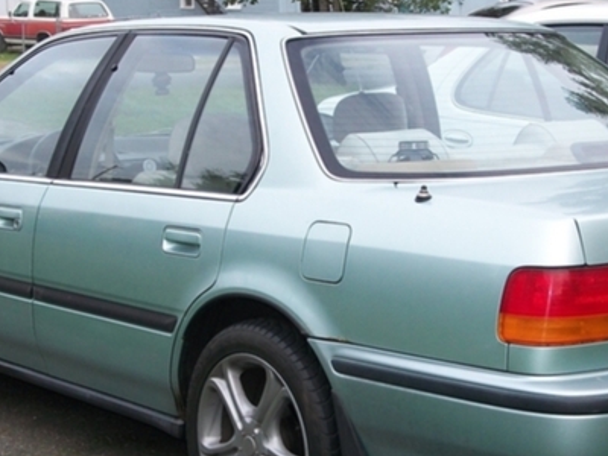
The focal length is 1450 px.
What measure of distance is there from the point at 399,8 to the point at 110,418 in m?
16.7

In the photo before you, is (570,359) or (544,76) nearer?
(570,359)

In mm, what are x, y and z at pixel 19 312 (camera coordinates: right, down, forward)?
(-1016, 301, 5135)

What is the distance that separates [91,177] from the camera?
497 cm

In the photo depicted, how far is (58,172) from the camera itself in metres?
5.09

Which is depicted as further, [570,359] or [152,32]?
[152,32]

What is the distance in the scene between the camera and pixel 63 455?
531 cm

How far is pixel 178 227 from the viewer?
4.45 metres

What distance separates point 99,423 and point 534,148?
7.61 feet

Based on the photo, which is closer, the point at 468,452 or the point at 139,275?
the point at 468,452

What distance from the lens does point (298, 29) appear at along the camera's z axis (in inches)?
182

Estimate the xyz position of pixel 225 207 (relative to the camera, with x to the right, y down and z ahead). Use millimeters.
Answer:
(-235, -62, 4344)

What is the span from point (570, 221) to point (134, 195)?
1.72 metres

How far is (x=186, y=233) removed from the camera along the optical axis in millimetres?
4407

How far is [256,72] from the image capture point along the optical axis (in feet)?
14.7

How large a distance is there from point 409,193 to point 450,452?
718mm

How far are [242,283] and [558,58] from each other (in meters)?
1.42

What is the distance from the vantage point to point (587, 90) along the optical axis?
4663mm

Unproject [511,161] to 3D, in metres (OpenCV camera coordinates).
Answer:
(0.60, -0.19, 4.18)

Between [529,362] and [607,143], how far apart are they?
1134 mm

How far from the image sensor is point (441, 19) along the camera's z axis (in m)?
5.02
